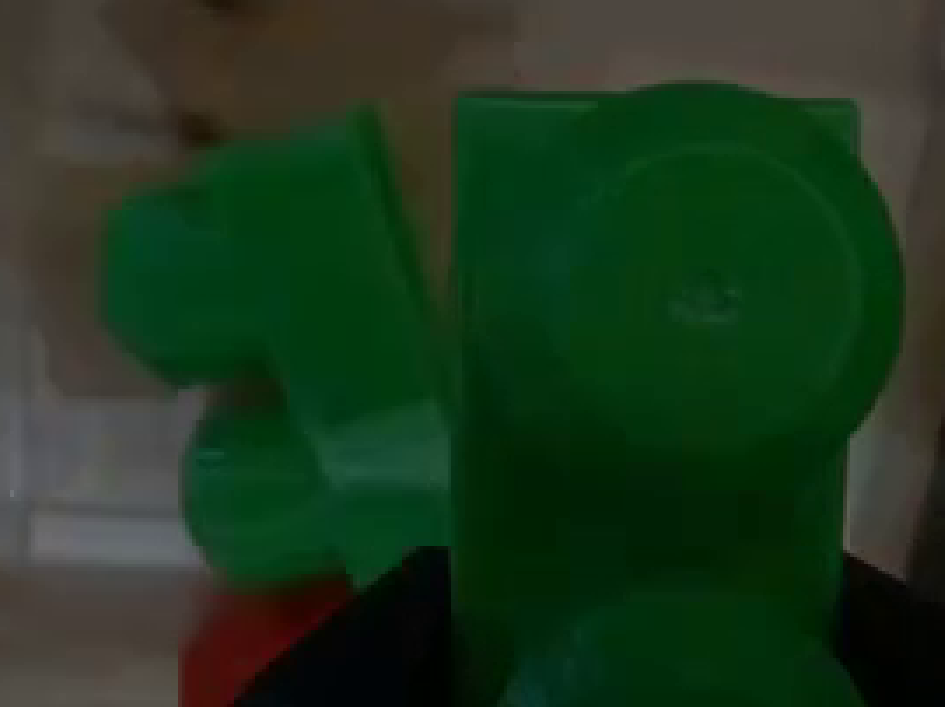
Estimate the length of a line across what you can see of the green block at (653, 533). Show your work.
Actual span ≈ 2.9 cm
Opposite edges: (452, 531), (837, 535)
Apparent span = √((837 − 452)² + (535 − 531)²) = 385 px
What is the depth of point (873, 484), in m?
0.195
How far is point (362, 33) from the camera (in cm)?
16.2
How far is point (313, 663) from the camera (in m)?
0.079
